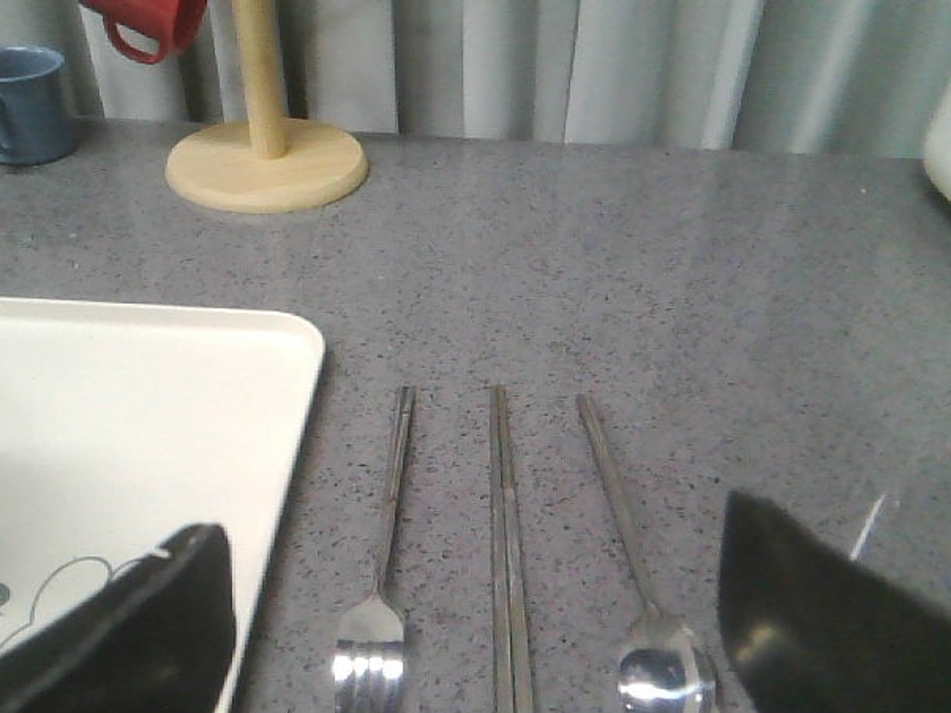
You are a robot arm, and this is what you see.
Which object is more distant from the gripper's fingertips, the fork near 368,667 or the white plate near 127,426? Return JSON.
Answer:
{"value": "white plate"}
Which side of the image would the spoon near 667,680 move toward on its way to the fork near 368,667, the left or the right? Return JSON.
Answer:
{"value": "left"}
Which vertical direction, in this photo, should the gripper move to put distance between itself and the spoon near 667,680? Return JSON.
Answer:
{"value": "up"}
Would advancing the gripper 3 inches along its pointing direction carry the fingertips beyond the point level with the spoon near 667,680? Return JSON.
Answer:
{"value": false}
